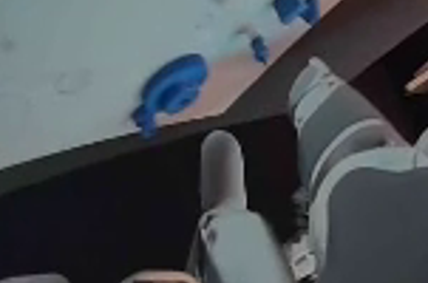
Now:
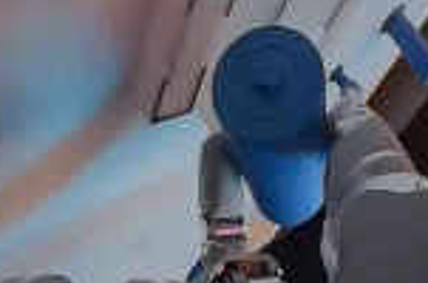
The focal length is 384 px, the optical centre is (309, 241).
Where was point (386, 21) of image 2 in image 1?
out of view
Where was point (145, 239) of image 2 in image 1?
out of view
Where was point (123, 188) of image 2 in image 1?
out of view
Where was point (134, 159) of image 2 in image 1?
out of view
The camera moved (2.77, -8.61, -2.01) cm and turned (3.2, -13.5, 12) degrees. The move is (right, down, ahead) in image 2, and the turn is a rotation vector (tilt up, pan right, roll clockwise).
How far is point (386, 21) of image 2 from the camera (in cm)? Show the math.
Same point in image 1: out of view, so can't triangulate
Depth: about 22.7 cm
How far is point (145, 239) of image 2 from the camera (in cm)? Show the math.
Same point in image 1: out of view, so can't triangulate
Depth: about 21.4 cm
